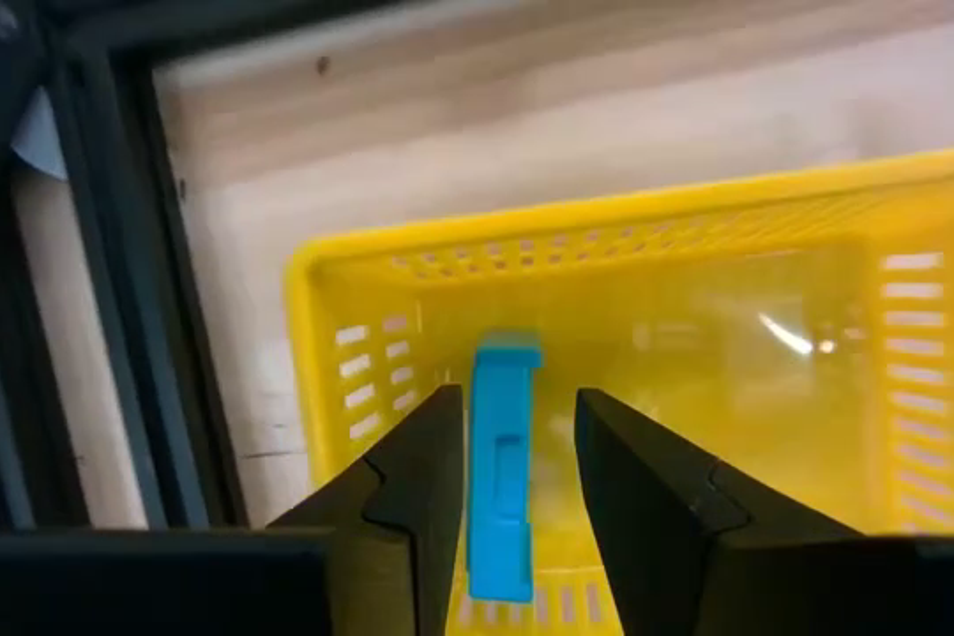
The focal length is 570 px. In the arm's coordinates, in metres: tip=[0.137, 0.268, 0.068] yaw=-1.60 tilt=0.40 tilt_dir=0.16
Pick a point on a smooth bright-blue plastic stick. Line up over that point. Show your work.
Smooth bright-blue plastic stick: at (500, 463)
Going straight down, the gripper lands at: (519, 411)
Offset right in the image: about -0.005 m
Offset up in the image: about -0.012 m
Image right, in the arm's axes = (cos(yaw), sin(yaw)) = (cos(-1.60), sin(-1.60)) = (-0.029, -1.000)
Image up, in the arm's axes = (-sin(yaw), cos(yaw)) = (1.000, -0.029)
Move = offset right * image right + offset up * image up = -0.005 * (-0.029, -1.000) + (-0.012) * (1.000, -0.029) = (-0.012, 0.005) m
Target = tip + move = (0.137, 0.268) + (-0.012, 0.005) = (0.125, 0.273) m
Distance to move = sqrt((-0.012)^2 + 0.005^2) = 0.013 m
Lined up before moving (within 0.02 m)? 0.013 < 0.02, so yes
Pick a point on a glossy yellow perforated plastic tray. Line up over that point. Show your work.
Glossy yellow perforated plastic tray: at (817, 265)
Going straight down, the gripper lands at: (519, 411)
Offset right in the image: about 0.080 m
Offset up in the image: about 0.036 m
Image right, in the arm's axes = (cos(yaw), sin(yaw)) = (cos(-1.60), sin(-1.60)) = (-0.029, -1.000)
Image up, in the arm's axes = (-sin(yaw), cos(yaw)) = (1.000, -0.029)
Move = offset right * image right + offset up * image up = 0.080 * (-0.029, -1.000) + 0.036 * (1.000, -0.029) = (0.034, -0.081) m
Target = tip + move = (0.137, 0.268) + (0.034, -0.081) = (0.171, 0.187) m
Distance to move = sqrt(0.034^2 + (-0.081)^2) = 0.088 m
Lined up before moving (within 0.02 m)? 0.088 >= 0.02, so no
